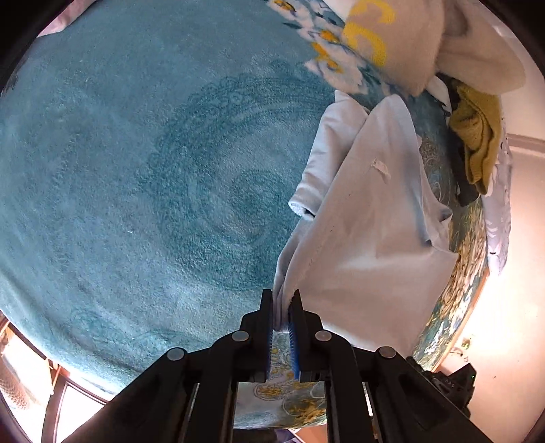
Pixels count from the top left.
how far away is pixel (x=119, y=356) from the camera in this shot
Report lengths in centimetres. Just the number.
14.8

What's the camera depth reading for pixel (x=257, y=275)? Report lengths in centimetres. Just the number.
18.0

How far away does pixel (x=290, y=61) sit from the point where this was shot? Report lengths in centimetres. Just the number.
14.0

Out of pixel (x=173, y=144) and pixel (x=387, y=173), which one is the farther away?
pixel (x=387, y=173)

